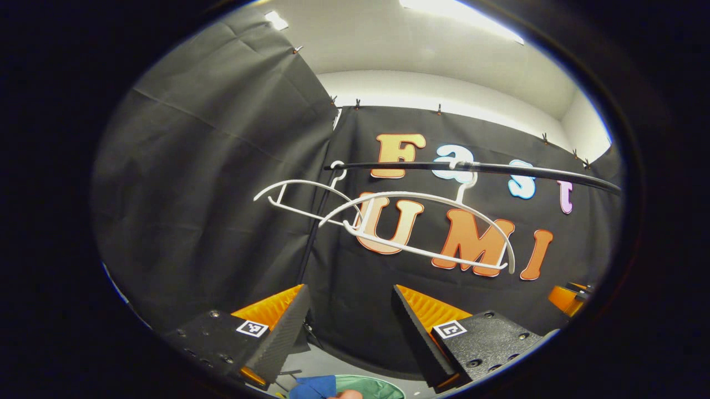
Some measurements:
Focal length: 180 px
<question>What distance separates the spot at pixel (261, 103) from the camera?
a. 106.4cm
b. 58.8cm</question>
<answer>b. 58.8cm</answer>
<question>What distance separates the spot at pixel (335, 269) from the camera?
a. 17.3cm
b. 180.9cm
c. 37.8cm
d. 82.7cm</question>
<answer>d. 82.7cm</answer>
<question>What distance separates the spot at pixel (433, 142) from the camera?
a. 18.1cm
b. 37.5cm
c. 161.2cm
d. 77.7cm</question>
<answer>d. 77.7cm</answer>
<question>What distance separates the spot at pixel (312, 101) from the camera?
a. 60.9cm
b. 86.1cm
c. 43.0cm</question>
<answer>b. 86.1cm</answer>
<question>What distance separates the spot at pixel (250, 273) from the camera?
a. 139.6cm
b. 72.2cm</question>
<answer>b. 72.2cm</answer>
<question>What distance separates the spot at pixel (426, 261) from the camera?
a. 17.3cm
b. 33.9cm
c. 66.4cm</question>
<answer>c. 66.4cm</answer>
